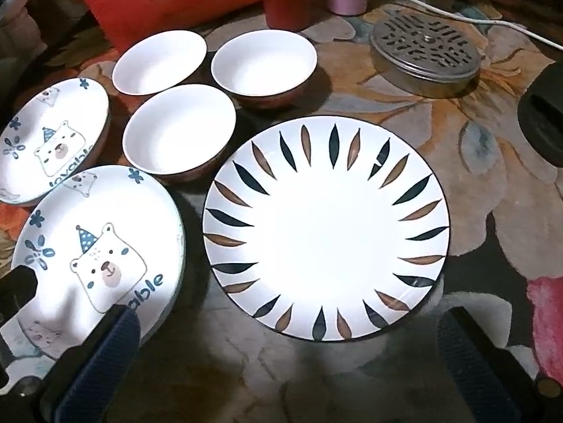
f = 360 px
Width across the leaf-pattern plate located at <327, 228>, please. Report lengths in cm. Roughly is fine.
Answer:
20 cm
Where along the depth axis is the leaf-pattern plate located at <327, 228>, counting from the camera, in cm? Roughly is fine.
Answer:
30 cm
